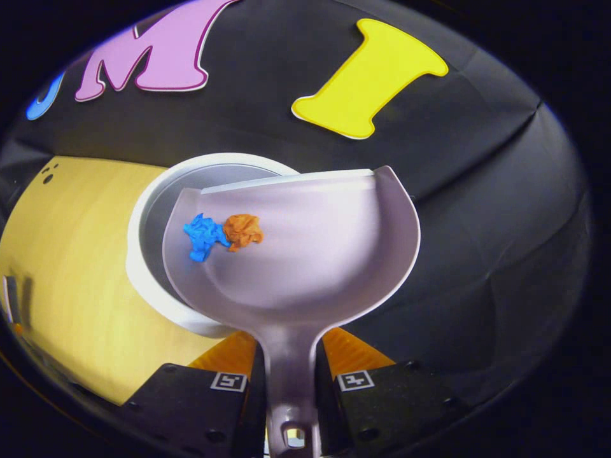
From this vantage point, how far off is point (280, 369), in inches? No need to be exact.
3
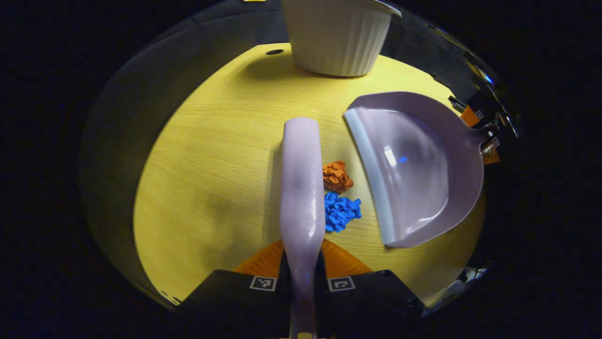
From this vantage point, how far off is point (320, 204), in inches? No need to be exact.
4
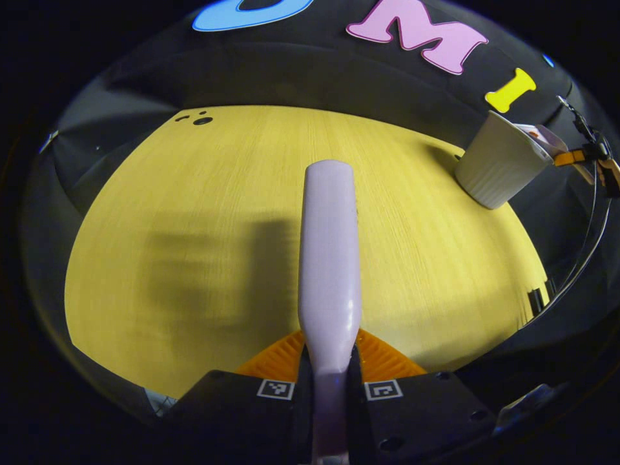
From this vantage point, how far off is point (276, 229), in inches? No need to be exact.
10
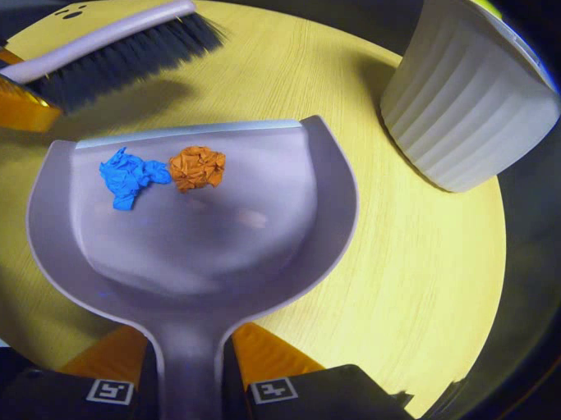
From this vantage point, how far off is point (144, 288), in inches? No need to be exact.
6
